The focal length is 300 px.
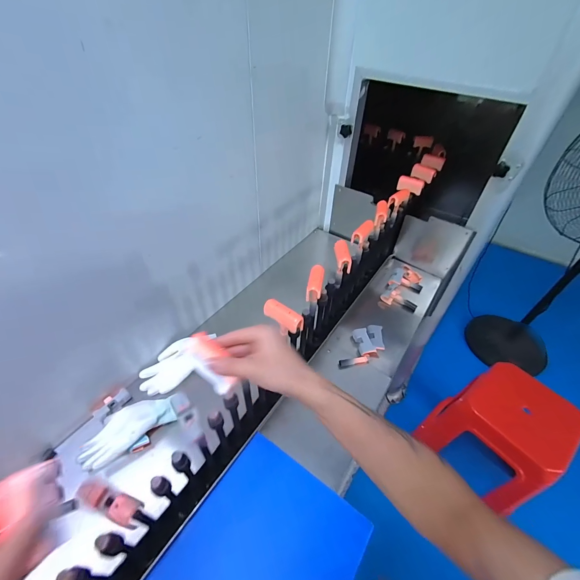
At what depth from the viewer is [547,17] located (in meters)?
0.550

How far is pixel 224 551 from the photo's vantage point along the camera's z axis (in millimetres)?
530

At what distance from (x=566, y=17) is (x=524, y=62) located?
79 millimetres

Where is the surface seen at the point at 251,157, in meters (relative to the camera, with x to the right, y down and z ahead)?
(-0.093, -0.320, 0.716)

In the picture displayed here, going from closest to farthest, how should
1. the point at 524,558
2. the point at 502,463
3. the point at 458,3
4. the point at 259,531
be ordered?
1. the point at 524,558
2. the point at 259,531
3. the point at 458,3
4. the point at 502,463

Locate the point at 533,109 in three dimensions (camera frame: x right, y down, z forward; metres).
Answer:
(0.518, -0.383, 0.629)

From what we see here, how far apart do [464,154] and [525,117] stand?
0.668 meters

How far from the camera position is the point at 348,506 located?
557 mm

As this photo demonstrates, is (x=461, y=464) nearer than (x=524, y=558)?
No

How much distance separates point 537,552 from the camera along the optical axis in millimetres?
269

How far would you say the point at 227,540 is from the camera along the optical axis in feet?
1.772

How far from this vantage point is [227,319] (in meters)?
0.915

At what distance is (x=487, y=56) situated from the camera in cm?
64.3

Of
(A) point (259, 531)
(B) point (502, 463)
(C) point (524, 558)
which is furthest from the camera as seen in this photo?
(B) point (502, 463)

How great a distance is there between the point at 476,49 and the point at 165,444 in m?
1.087

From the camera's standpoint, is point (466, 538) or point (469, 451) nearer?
point (466, 538)

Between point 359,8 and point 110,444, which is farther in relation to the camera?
point 359,8

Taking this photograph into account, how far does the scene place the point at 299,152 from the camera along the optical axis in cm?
94.5

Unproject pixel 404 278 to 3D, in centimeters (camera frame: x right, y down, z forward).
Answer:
(37.9, -3.7, 98.0)

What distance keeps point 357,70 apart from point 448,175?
0.811 meters

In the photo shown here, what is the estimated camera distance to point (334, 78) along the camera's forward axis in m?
0.822

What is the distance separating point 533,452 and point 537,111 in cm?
93.5

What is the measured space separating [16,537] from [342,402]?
314 mm
